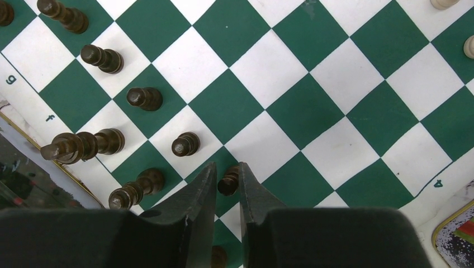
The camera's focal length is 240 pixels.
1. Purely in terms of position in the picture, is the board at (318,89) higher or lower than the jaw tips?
higher
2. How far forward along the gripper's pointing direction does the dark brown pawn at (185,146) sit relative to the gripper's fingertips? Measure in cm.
0.5 cm
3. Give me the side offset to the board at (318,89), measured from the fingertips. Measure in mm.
60 mm right
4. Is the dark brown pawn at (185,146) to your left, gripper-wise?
yes
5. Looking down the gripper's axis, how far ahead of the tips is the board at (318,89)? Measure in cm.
4.6 cm
